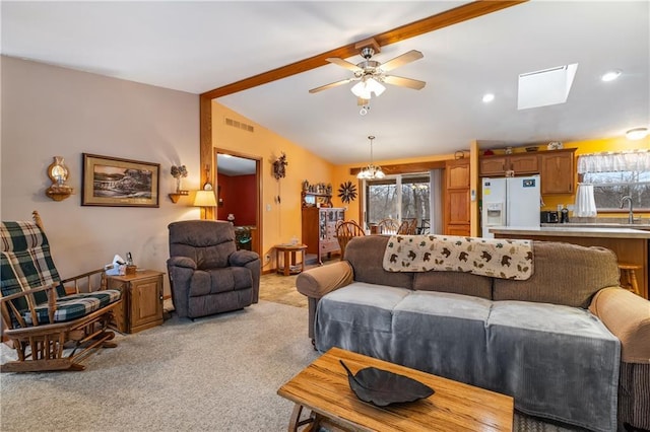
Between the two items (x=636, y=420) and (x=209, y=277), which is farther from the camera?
(x=209, y=277)

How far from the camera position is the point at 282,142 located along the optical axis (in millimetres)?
6098

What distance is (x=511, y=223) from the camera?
521 centimetres

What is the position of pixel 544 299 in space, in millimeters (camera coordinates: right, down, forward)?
(1555, 593, 2213)

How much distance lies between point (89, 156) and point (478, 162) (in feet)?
19.5

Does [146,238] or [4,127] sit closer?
[4,127]

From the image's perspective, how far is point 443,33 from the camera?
299 centimetres

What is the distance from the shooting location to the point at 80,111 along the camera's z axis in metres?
3.33

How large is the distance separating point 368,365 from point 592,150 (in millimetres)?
5970

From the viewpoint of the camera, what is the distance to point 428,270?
2.62 metres

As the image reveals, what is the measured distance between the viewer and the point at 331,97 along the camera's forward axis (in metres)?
4.46

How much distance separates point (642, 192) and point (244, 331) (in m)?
6.40

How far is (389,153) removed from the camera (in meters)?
6.68

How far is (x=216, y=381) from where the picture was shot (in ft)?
6.91

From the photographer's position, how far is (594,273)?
7.01 feet

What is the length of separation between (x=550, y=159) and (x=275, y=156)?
478cm

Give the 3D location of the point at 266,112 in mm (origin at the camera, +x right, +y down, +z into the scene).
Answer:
(-943, -1681, 5051)

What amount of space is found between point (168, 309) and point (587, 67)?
17.9 feet

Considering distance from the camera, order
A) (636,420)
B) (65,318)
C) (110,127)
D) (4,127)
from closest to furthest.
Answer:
(636,420)
(65,318)
(4,127)
(110,127)

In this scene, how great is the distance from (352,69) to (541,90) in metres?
3.20

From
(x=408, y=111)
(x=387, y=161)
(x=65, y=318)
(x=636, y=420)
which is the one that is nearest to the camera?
(x=636, y=420)

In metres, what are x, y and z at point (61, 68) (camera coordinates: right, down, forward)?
(-2.69, -1.51, 3.19)
